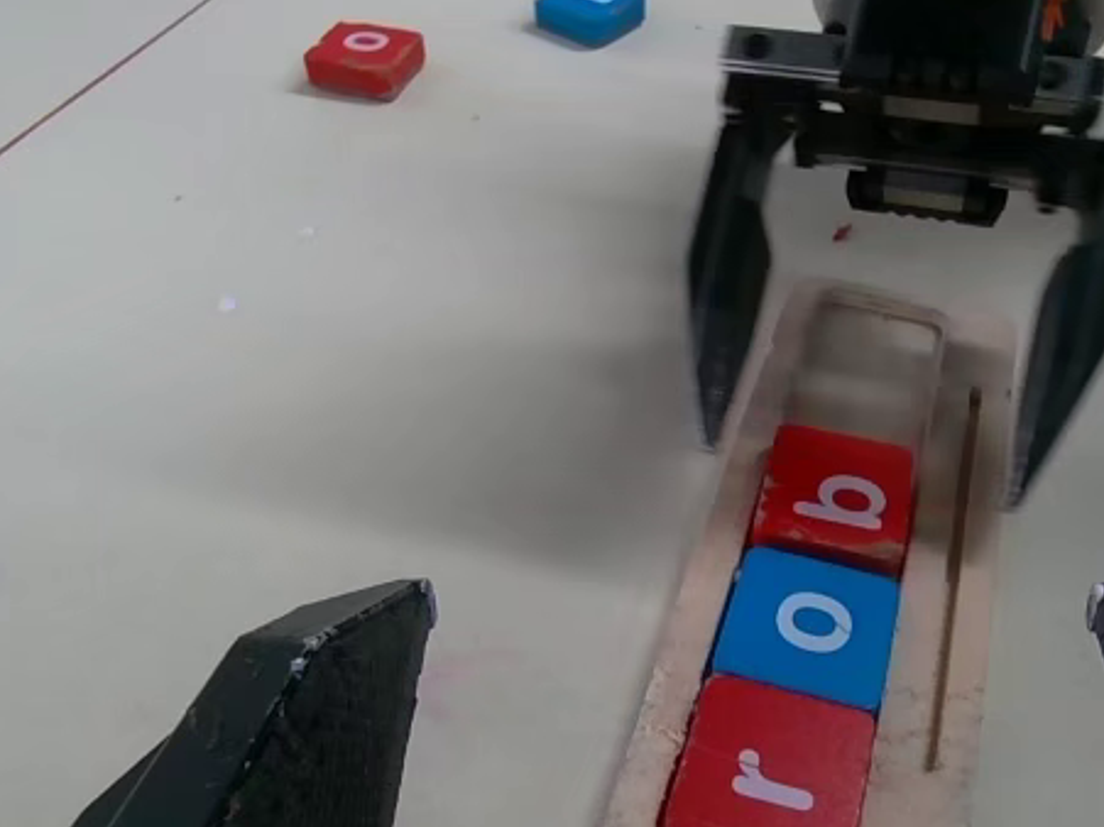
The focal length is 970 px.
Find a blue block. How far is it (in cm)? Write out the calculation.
Location: (809, 622)
Endpoints: (731, 606), (890, 647)
Apparent span = √((890 - 731)² + (647 - 606)²) = 164 px
Physical span ≈ 3.0 cm
Distance = focal length · physical span / apparent span = 970 · 3.0 / 164 = 17.7 cm
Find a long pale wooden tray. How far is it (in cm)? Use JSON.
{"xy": [840, 365], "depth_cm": 24.0}
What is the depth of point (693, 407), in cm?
23.6
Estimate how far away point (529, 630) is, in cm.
19.3
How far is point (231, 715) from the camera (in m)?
0.069
